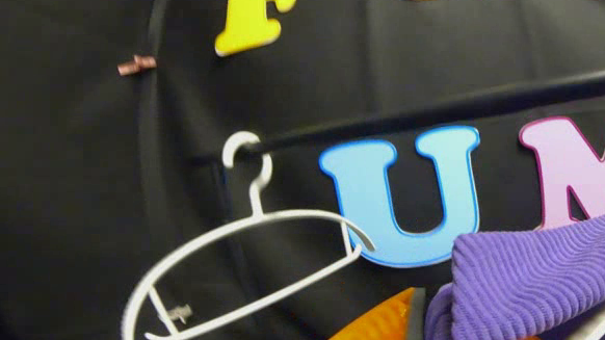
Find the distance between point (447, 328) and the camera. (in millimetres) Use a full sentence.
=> The depth of point (447, 328) is 94 mm.
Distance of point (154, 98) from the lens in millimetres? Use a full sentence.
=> The photo places point (154, 98) at a depth of 864 mm.
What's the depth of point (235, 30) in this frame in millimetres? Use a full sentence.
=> Looking through the camera, point (235, 30) is about 782 mm away.
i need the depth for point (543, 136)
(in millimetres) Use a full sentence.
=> Point (543, 136) sits 485 mm from the camera.
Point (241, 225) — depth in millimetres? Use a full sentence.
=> The depth of point (241, 225) is 292 mm.
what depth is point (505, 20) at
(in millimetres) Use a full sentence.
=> Relative to the camera, point (505, 20) sits at a depth of 520 mm.
